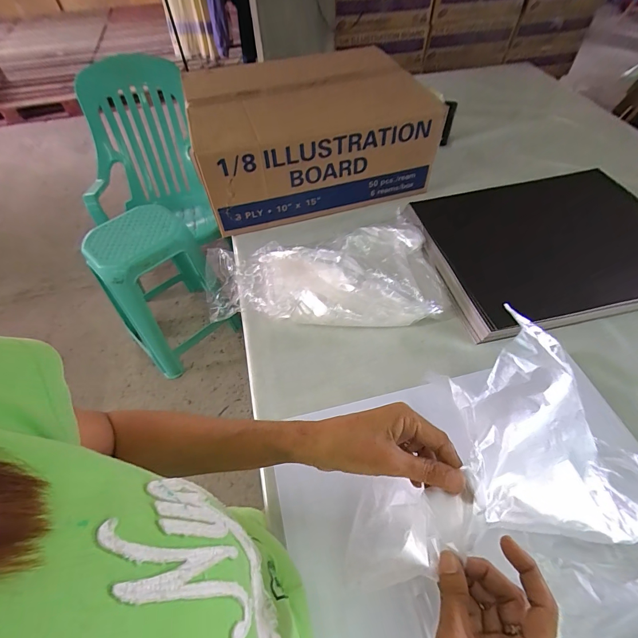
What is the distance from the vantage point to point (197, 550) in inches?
8.02

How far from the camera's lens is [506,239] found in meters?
0.985

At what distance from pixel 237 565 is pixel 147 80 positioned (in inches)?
102.04

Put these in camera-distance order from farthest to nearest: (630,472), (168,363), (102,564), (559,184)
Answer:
1. (168,363)
2. (559,184)
3. (630,472)
4. (102,564)

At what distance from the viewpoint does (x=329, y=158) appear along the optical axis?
2.375 ft

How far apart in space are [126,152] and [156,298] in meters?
0.803

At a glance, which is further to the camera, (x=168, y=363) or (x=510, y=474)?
(x=168, y=363)

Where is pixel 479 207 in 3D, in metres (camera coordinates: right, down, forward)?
(0.410, -0.287, 0.885)

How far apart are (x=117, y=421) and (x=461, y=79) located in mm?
1428

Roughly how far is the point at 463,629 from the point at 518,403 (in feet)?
0.606

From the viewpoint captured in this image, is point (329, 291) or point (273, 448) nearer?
point (273, 448)

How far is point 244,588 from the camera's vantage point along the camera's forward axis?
0.724ft

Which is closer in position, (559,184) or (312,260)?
(312,260)

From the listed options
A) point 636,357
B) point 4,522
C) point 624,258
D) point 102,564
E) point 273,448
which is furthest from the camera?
point 624,258

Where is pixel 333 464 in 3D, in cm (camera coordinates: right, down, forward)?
(1.1, 11.5, 27.2)

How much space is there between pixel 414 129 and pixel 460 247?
376 millimetres

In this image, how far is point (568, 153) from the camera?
105.2cm

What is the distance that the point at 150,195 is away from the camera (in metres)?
2.072

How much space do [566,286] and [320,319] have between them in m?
0.877

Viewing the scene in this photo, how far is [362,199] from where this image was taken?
0.838 m

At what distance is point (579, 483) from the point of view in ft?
1.283

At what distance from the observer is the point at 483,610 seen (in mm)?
266

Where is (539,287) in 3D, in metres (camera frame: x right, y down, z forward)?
(0.691, -0.098, 1.081)
